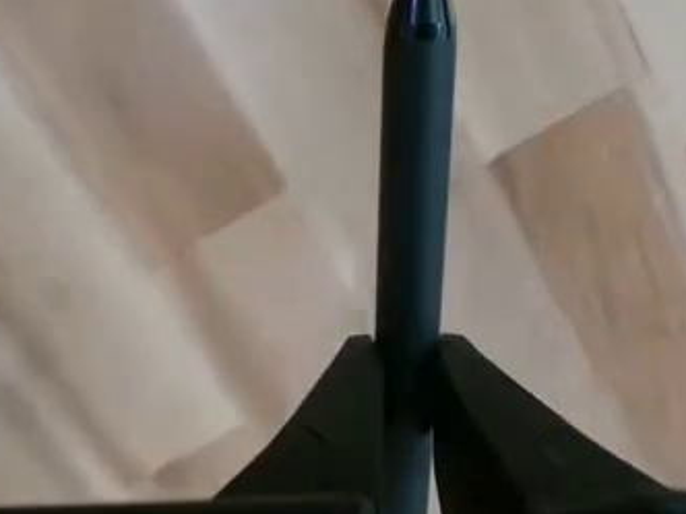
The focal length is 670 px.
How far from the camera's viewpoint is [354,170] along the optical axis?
0.164 metres

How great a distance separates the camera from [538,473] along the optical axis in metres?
0.063

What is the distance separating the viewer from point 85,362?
0.181 m

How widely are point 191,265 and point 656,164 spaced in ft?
0.391

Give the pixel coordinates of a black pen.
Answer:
(416,149)

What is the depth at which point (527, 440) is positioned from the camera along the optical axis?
70 millimetres

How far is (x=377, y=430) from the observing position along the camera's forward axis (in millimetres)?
73

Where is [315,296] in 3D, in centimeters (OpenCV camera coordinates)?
(-0.7, 1.0, 17.4)

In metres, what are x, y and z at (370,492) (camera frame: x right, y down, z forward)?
(0.002, 0.021, 0.060)

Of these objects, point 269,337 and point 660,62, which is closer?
point 660,62

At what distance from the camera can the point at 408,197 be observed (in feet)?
0.284

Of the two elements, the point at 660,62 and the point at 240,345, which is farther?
the point at 240,345

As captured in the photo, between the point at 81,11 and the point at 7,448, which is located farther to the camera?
the point at 7,448

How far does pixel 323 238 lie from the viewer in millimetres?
170

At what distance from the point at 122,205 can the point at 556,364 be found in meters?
0.121

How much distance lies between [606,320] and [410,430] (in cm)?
10.4

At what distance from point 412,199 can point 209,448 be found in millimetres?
127

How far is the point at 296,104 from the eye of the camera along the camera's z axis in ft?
0.524
